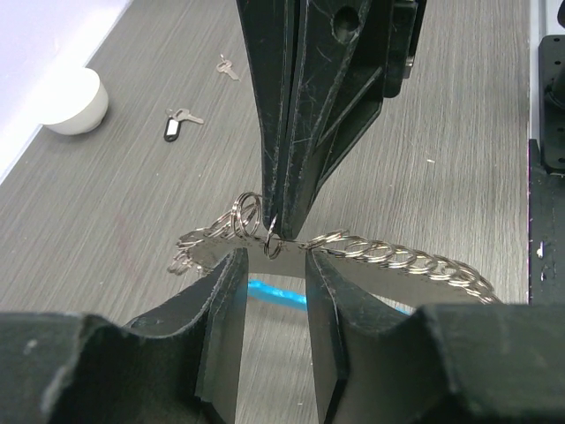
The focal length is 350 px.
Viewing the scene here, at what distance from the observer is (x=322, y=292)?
9.5 cm

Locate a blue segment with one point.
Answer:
(275, 294)

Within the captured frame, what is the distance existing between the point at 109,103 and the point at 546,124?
1.978 feet

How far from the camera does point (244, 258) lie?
0.429ft

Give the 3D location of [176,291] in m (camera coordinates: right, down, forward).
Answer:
(-0.118, 0.085, 0.380)

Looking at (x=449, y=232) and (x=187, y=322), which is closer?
(x=187, y=322)

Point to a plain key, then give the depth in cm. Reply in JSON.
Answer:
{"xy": [226, 66], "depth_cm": 53.8}

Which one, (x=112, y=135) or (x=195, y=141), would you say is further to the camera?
(x=112, y=135)

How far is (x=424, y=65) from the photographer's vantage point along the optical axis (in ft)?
1.495

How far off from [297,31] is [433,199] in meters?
0.299

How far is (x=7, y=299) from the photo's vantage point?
422mm

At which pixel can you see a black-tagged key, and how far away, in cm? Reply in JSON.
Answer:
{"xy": [179, 121], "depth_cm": 50.1}

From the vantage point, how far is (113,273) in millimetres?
408

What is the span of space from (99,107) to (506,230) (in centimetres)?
54.8

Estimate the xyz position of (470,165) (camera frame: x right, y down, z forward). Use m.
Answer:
(0.204, -0.053, 0.376)

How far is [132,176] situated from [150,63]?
0.769ft

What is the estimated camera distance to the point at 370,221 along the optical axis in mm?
370

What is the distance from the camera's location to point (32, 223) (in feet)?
1.550

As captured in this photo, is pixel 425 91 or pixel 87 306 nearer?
pixel 87 306

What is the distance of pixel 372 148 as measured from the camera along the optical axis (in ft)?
1.354
